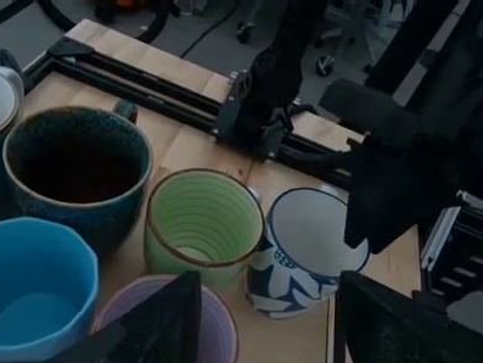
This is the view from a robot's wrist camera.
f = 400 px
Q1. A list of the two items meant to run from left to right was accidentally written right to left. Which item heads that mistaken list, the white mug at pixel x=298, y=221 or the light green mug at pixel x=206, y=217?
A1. the white mug

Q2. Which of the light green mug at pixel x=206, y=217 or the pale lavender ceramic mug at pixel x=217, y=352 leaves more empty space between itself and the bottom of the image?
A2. the light green mug

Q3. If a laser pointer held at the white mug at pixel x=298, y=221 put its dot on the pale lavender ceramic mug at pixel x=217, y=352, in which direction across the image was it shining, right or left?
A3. left

